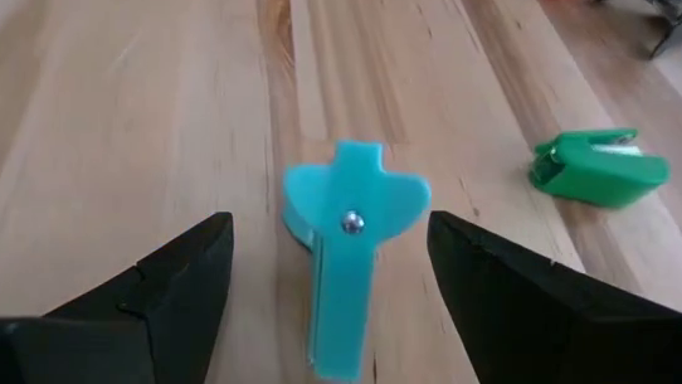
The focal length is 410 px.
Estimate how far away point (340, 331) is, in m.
0.090
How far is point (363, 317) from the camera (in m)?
0.090
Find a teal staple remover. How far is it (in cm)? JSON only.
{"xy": [344, 246], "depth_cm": 9.1}
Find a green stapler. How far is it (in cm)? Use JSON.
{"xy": [599, 165], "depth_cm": 13.3}
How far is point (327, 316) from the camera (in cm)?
9.1
